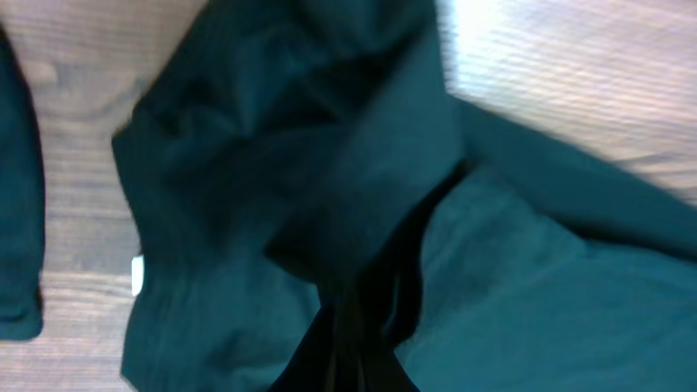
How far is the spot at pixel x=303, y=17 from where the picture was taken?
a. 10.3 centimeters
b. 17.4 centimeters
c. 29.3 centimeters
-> b
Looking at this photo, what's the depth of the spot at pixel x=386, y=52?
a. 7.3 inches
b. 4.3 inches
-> a
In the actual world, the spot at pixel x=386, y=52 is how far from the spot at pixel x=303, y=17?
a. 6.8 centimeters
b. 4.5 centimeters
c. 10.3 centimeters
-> b
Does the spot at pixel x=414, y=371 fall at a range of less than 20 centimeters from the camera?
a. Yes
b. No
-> b
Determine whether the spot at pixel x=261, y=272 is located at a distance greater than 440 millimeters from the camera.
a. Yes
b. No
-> b
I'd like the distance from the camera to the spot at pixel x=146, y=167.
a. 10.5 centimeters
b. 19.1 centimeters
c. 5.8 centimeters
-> b
